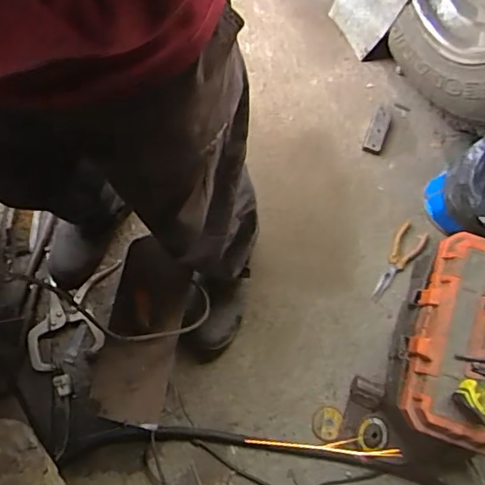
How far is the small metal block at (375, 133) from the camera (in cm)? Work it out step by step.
Edges: (387, 105), (370, 153)
True span ≈ 11.8 cm
Apparent span = √((387 − 370)² + (153 − 105)²) = 51 px
Focal length ≈ 550 px
Distance from the camera = focal length × true span / apparent span = 550 × 11.8 / 51 = 127.3 cm
